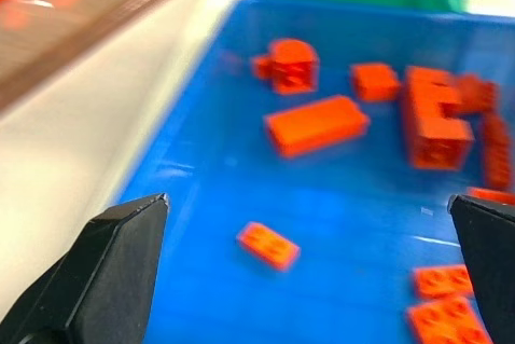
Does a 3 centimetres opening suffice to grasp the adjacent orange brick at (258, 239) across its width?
yes
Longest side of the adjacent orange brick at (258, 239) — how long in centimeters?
4 centimetres
